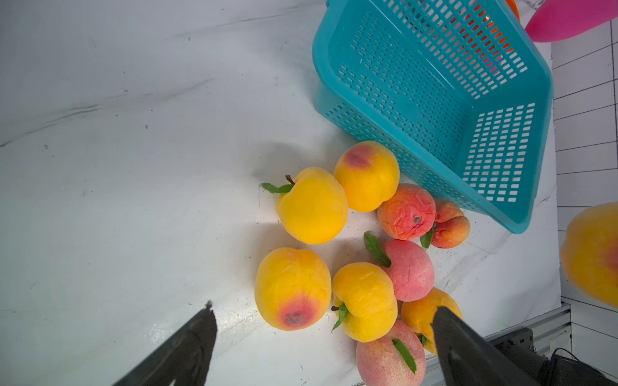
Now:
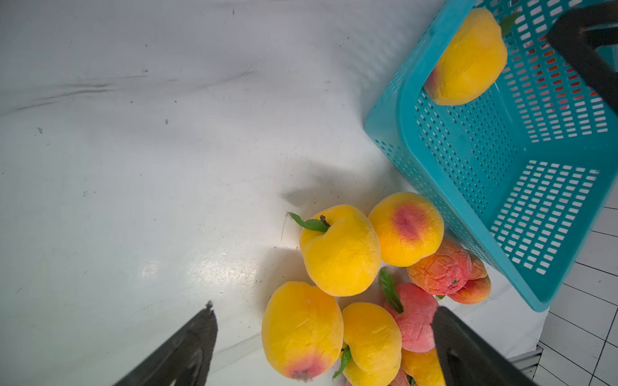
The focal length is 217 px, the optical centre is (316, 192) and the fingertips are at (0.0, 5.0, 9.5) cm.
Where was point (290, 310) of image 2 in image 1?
[274, 263]
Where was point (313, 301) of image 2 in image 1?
[295, 254]
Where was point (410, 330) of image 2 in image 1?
[399, 276]
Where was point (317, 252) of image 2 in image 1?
[288, 208]
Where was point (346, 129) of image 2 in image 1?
[300, 112]
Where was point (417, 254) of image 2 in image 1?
[379, 193]
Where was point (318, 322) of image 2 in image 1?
[301, 268]
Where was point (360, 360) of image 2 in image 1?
[354, 307]
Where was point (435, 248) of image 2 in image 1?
[394, 185]
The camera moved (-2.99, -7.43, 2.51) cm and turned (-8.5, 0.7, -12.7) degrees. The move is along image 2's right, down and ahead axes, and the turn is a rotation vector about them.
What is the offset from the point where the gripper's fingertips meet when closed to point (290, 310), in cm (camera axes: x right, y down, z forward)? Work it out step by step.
In image 1: (274, 263)
Lens distortion: small
With the camera's turn undone = (274, 263) rotated by (8.5, -0.7, 12.7) degrees = (262, 218)
Parallax in y = 218 - 310 = -92 px
Pixels from centre = 218 - 192 = 26 px
Depth = (focal length * move down - pixels from centre * move ahead) / parallax = (217 * (-7.43) - 26 * 2.51) / (-92) = (-1612.31 - 65.26) / (-92) = -1677.57 / (-92) = 18.2 cm
Right of the camera: about -2.2 cm
Down from the camera: about 9.2 cm
Offset = (right, down, depth) - fingertips = (-2.2, 9.2, 18.2) - (0.0, 5.0, 9.5) = (-2.2, 4.2, 8.7) cm
Would the fingertips close on that exact spot? no
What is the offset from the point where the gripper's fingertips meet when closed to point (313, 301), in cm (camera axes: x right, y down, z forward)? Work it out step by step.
In image 1: (295, 254)
Lens distortion: small
With the camera's turn undone = (295, 254) rotated by (8.5, -0.7, 12.7) degrees = (284, 214)
Parallax in y = 214 - 301 = -87 px
Pixels from centre = 214 - 192 = 22 px
Depth = (focal length * move down - pixels from centre * move ahead) / parallax = (217 * (-7.43) - 22 * 2.51) / (-87) = (-1612.31 - 55.22) / (-87) = -1667.53 / (-87) = 19.2 cm
Right of the camera: about -0.3 cm
Down from the camera: about 9.0 cm
Offset = (right, down, depth) - fingertips = (-0.3, 9.0, 19.2) - (0.0, 5.0, 9.5) = (-0.3, 4.0, 9.7) cm
Would the fingertips close on that exact spot? no
